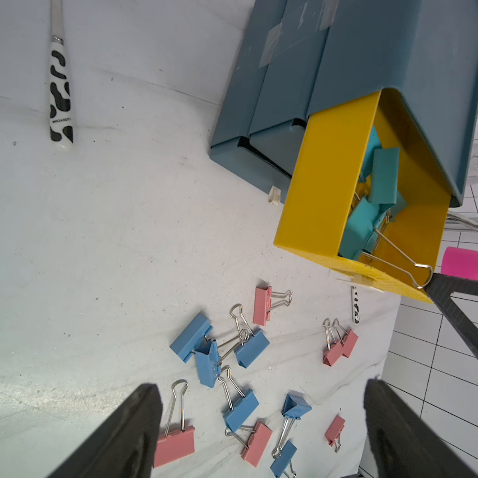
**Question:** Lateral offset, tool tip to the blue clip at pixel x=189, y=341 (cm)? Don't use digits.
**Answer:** Eight centimetres to the left.

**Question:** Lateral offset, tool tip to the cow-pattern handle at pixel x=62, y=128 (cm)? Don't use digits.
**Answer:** Sixteen centimetres to the left.

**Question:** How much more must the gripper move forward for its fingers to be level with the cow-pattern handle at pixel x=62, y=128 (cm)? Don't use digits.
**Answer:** Eighteen centimetres.

